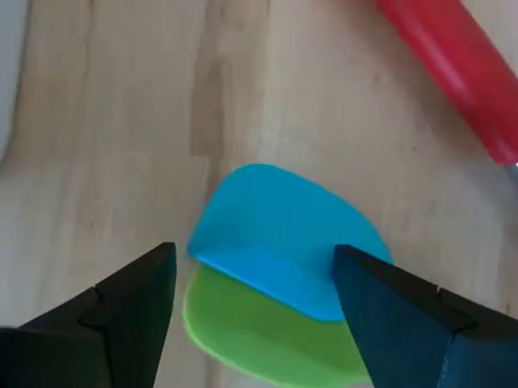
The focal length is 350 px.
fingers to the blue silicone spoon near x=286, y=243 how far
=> From the end effector fingertips to the blue silicone spoon near x=286, y=243 it is 1.0 centimeters.
